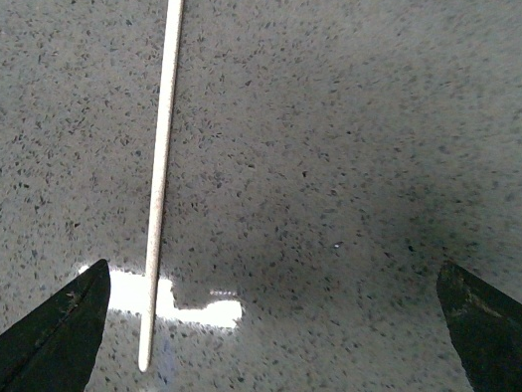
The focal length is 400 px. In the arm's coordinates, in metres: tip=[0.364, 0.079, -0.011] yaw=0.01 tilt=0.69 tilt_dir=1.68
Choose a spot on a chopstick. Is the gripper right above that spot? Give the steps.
Chopstick: pixel (164, 153)
Where the gripper would land: (264, 259)
Gap right in the image ≈ -0.049 m
Gap up in the image ≈ 0.050 m
Image right, in the arm's axes = (cos(yaw), sin(yaw)) = (cos(0.01), sin(0.01)) = (1.000, 0.010)
Image up, in the arm's axes = (-sin(yaw), cos(yaw)) = (-0.010, 1.000)
Move = gap right × image right + gap up × image up = -0.049 × (1.000, 0.010) + 0.050 × (-0.010, 1.000) = (-0.050, 0.050) m
New position = tip + move = (0.364, 0.079) + (-0.050, 0.050) = (0.314, 0.129) m
Length of the move = √((-0.050)² + 0.050²) = 0.071 m
Lined up (within 0.02 m)? 0.071 ≥ 0.02, so no
